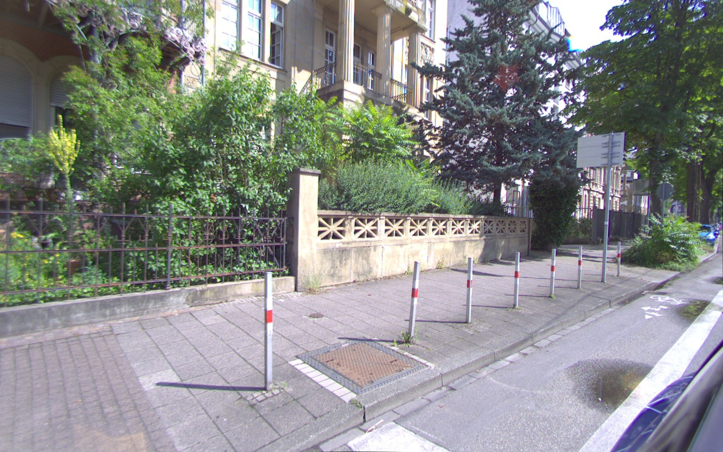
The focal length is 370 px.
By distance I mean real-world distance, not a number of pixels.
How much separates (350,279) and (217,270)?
2.59 metres

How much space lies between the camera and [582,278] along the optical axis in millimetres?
9111

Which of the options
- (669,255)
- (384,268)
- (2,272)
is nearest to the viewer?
(2,272)

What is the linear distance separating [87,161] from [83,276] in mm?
3642

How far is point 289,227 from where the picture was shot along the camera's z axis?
6595 mm

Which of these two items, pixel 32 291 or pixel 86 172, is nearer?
pixel 32 291

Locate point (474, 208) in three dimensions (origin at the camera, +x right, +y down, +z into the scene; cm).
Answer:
(350, -37, 1107)

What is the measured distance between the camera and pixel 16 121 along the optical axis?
8.35 meters

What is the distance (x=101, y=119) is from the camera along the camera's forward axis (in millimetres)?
7148

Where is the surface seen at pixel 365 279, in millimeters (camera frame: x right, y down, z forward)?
(186, 1125, 7551)

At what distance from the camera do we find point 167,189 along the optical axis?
17.7ft

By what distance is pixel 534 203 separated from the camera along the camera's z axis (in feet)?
53.9

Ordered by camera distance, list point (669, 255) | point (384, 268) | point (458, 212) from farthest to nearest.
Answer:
1. point (669, 255)
2. point (458, 212)
3. point (384, 268)

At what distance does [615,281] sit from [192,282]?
9.42 metres

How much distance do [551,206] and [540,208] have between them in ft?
1.76

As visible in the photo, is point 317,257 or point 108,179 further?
point 108,179

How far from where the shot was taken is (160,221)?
503cm

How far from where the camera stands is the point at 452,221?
32.8 ft

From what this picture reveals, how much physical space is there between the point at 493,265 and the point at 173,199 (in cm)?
846

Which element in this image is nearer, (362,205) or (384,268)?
(362,205)

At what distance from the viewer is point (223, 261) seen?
574cm

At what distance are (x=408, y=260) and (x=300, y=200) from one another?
3.34 meters

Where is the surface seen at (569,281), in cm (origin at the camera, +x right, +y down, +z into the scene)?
(492, 132, 863)
